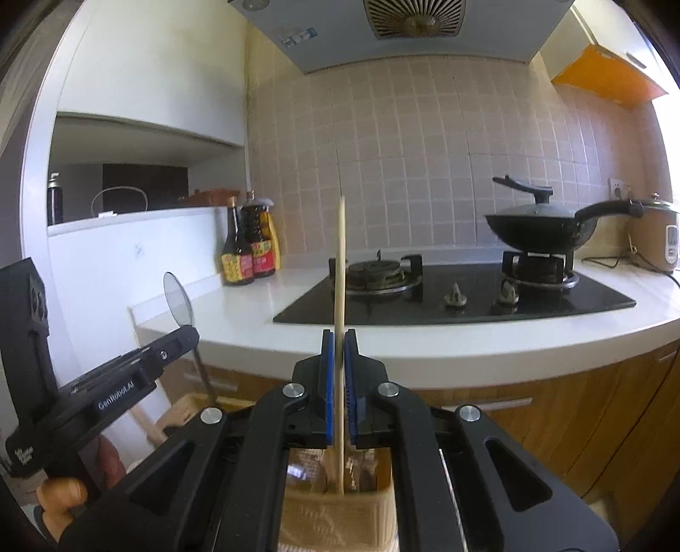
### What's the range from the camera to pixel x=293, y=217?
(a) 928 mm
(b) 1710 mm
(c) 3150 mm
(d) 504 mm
a

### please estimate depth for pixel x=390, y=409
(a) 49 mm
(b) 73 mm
b

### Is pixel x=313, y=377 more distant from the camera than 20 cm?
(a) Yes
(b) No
b

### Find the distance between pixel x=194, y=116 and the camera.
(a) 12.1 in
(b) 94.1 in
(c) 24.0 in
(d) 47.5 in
c

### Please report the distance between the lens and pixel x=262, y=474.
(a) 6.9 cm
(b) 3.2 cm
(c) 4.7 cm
c

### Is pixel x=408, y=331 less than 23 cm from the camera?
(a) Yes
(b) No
b

